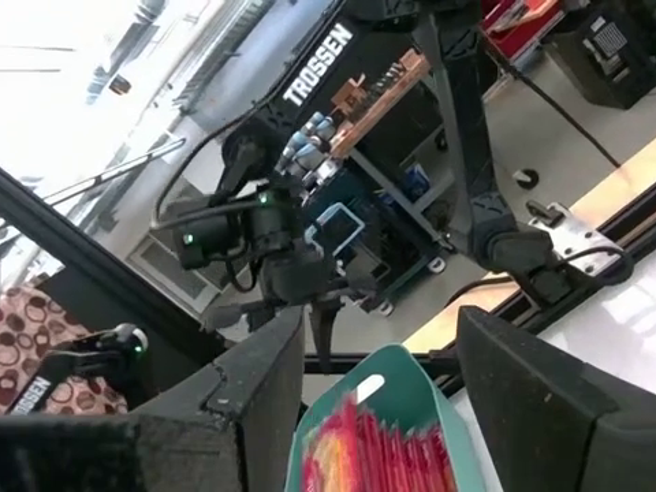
How far is pixel (563, 64) from me, looking through this camera?

approximately 2.59 meters

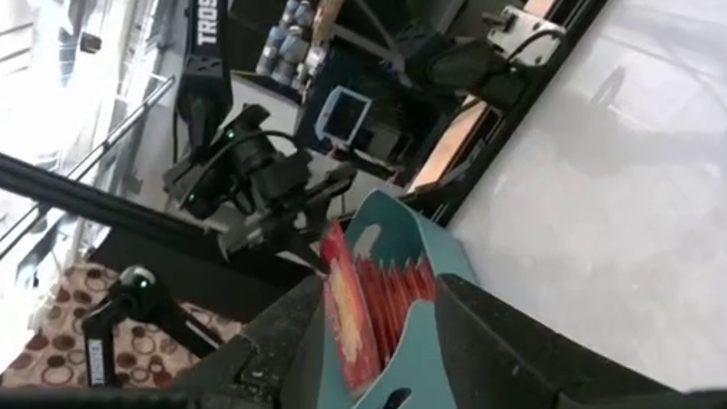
How far is pixel (154, 22) from me, looking through this camera?

approximately 4.24 meters

